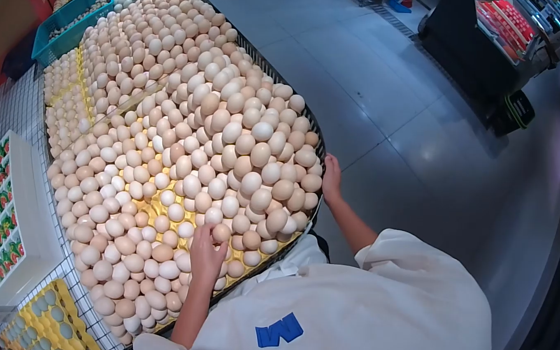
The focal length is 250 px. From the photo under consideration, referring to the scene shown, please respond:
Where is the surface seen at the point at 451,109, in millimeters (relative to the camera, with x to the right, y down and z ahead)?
(1562, -604, 1870)

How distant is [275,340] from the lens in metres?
0.233

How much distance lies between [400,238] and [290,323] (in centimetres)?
23.0

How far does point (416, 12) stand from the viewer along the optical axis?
2.346 metres

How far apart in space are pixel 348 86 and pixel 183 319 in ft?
5.934

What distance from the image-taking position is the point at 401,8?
2263 mm

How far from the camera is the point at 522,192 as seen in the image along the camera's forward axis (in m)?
1.465

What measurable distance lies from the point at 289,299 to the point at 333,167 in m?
0.364

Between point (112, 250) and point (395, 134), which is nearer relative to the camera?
point (112, 250)

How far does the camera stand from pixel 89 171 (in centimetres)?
53.4

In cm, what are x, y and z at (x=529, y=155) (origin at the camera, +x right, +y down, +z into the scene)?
(234.3, -17.6, 148.6)

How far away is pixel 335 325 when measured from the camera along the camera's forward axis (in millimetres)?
214

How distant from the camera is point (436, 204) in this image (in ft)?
6.112

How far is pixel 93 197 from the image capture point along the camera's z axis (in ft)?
1.687

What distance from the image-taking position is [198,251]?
1.554 ft

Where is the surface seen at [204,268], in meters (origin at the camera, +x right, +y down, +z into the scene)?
(-0.151, 0.183, 0.458)

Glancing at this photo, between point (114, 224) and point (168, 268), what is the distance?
0.170 meters

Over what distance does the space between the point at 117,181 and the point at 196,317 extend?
1.415 feet

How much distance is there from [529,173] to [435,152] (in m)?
1.046
